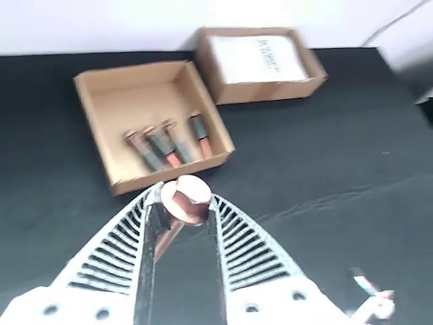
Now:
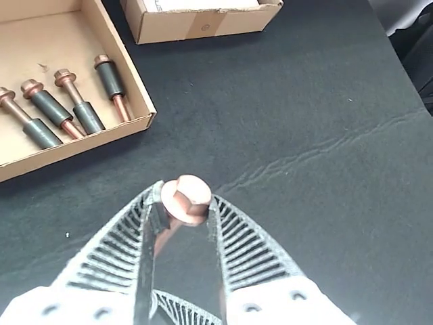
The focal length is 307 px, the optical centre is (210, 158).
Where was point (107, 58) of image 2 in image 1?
[198, 112]
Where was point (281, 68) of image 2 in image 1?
[324, 125]
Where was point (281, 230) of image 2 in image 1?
[328, 256]
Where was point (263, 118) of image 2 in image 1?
[310, 163]
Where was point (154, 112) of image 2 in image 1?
[230, 151]
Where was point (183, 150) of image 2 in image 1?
[247, 183]
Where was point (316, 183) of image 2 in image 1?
[357, 220]
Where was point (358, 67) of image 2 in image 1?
[390, 127]
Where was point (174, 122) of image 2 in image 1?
[241, 161]
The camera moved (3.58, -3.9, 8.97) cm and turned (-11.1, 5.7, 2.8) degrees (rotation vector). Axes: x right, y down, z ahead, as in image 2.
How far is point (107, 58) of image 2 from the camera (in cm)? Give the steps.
In image 1: (198, 112)
Lens distortion: small
Without the rotation = (198, 112) rotated by (11.1, -5.7, -2.8) degrees = (162, 49)
Shift in x = 162 - 107 = 55 px
Pixels from centre = 162 - 210 = -48 px
Depth = (focal length * move right - pixels from centre * move ahead) / shift = (307 * 3.58 - (-48) * 8.97) / 55 = (1099.06 - (-430.56)) / 55 = 1529.62 / 55 = 27.8 cm
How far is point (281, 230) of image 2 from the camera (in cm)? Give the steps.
In image 1: (328, 256)
Lens distortion: small
Without the rotation = (328, 256) rotated by (11.1, -5.7, -2.8) degrees = (293, 187)
Shift in y = 187 - 230 = -43 px
Pixels from centre = 187 - 158 = 29 px
Depth = (focal length * move down - pixels from centre * move ahead) / shift = (307 * (-3.9) - 29 * 8.97) / (-43) = (-1197.3 - 260.13) / (-43) = -1457.43 / (-43) = 33.9 cm
